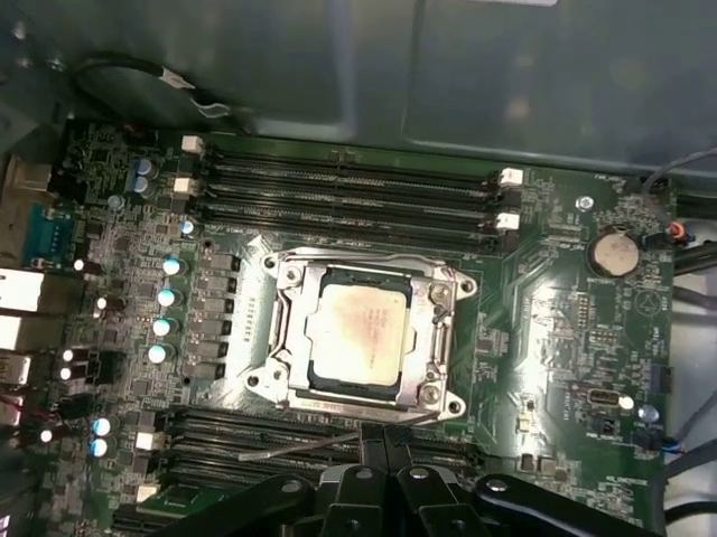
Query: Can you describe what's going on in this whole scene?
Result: The camera looks down into an open computer case at a green motherboard with a processor in its central socket. Rows of black memory slots run above and below the socket, and a round coin battery sits on the right. A black gripper reaches in from the bottom edge, and cables run along the right side.
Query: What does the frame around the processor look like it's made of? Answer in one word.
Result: Metal
Query: Tell me the distance between point x=280, y=95 and the green motherboard @ x=549, y=303.
Result: 15.6 centimeters.
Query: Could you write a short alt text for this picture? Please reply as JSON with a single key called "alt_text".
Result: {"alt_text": "Overhead view of a green circuit board inside a computer case, with a processor in its socket and a black gripper at the bottom edge."}
